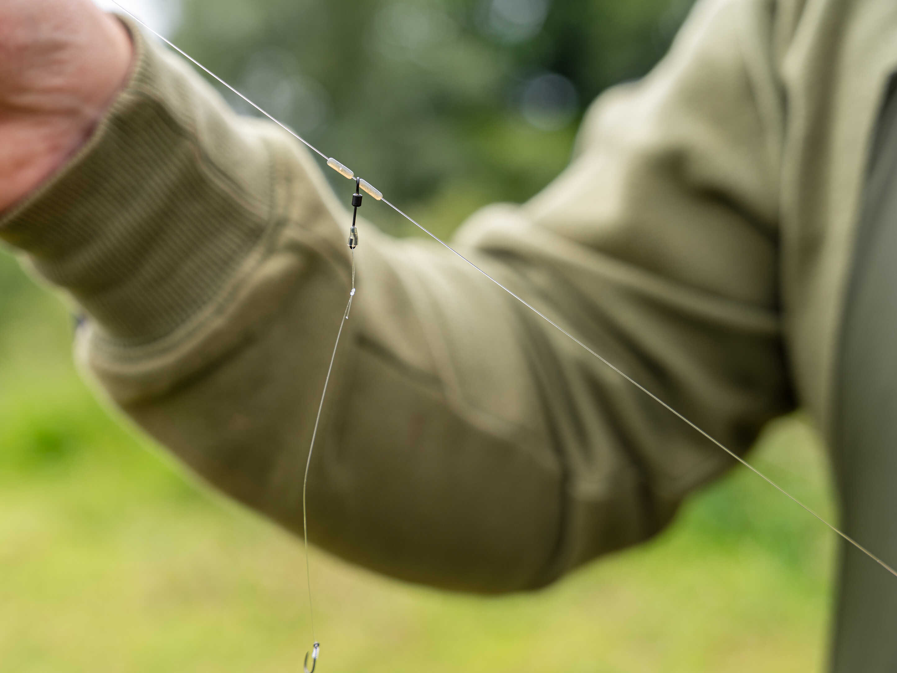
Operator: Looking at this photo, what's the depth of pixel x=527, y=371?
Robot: 456 mm
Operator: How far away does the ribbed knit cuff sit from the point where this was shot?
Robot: 380 mm
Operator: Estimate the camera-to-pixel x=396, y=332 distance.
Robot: 423 mm
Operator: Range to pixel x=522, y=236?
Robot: 482 mm
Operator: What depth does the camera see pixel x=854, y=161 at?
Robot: 381 mm
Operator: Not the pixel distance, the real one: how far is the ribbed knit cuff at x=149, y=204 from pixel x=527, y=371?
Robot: 174 mm
